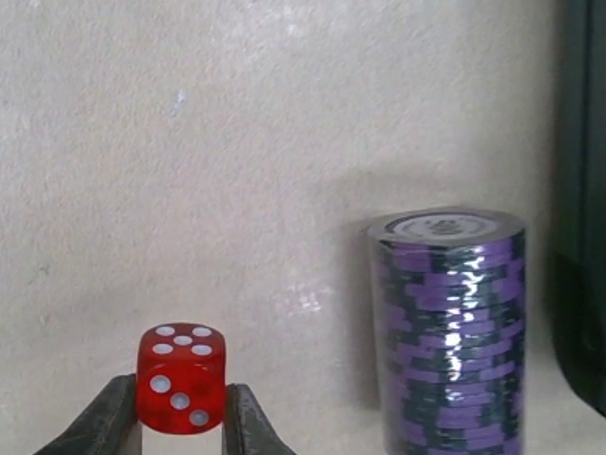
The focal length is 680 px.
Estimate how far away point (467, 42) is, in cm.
18.4
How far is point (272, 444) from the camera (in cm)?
10.2
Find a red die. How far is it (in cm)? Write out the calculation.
Location: (183, 347)
Endpoints: (136, 379), (225, 379)
Apparent size = 225 − 136 = 89 px
Physical size ≈ 1.8 cm
Distance from the camera = focal length × physical size / apparent size = 680 × 1.8 / 89 = 13.8 cm
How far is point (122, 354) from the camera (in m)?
0.204
